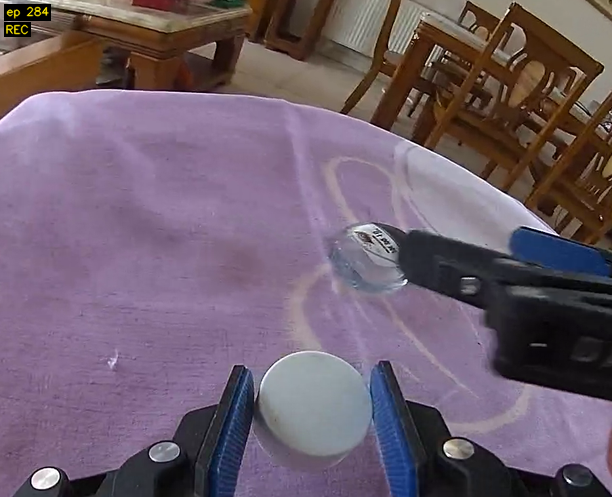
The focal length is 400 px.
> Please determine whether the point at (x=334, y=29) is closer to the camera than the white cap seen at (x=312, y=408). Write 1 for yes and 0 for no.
0
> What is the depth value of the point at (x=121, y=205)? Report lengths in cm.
I'd estimate 17.3 cm.
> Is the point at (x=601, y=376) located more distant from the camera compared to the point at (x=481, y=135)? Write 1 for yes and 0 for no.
0
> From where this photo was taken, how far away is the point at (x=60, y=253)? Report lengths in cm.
About 14.4 cm.
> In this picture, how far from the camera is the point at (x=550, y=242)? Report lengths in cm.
17.5 cm from the camera.
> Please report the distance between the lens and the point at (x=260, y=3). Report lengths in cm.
About 267.2 cm.
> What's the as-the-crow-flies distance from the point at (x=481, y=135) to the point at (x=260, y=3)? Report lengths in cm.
Just about 208.3 cm.
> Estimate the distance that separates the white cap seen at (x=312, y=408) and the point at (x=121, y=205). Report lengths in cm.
12.5 cm
